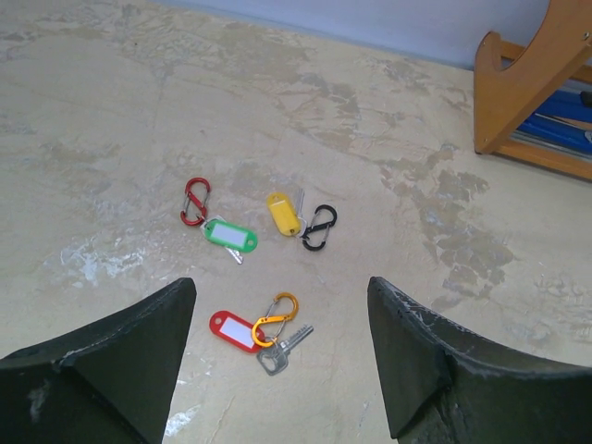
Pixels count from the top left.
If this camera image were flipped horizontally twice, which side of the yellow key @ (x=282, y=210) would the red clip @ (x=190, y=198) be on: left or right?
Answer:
left
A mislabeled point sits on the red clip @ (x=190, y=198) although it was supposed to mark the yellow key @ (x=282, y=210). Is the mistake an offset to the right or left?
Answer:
left
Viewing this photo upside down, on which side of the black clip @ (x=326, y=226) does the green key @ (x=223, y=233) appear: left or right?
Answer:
right
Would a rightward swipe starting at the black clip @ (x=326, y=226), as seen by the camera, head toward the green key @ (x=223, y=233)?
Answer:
no
